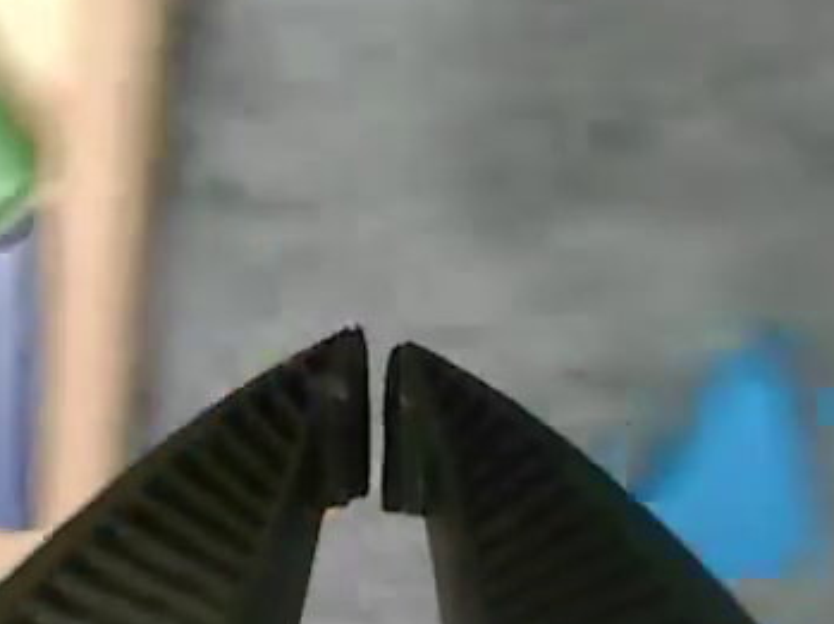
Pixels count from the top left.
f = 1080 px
**If something struck the blue triangle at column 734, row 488 on its left as seen in the photo, would the blue triangle move toward the edge or the middle of the frame?**
the edge

**Reading the photo right to left like a line of Arabic text, do you come to the blue triangle after or before the photo's centre?**
before

